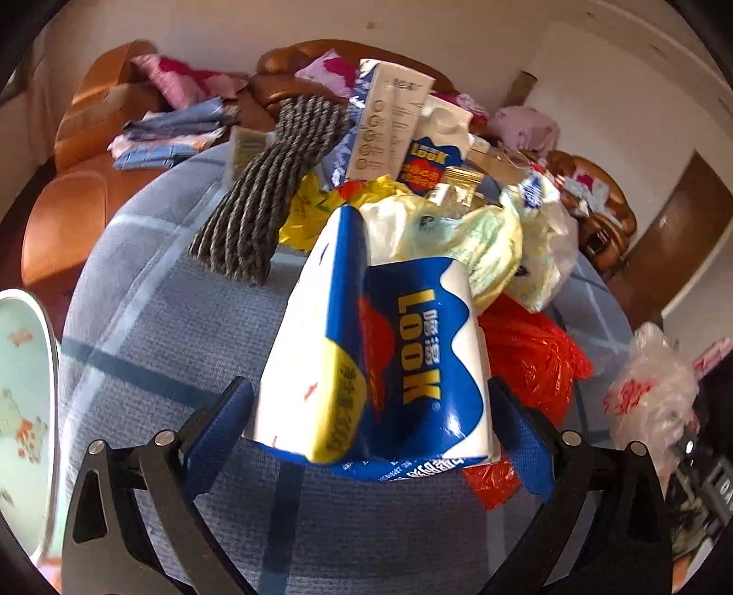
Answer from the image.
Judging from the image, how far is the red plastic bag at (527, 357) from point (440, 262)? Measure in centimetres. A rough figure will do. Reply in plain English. They're about 8 cm apart.
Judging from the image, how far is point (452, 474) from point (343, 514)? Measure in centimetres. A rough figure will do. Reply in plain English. They're about 6 cm apart.
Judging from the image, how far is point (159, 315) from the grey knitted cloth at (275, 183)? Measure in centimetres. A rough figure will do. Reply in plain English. They're about 9 cm apart.
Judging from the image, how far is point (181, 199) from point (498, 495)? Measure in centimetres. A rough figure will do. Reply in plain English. They're about 28 cm apart.
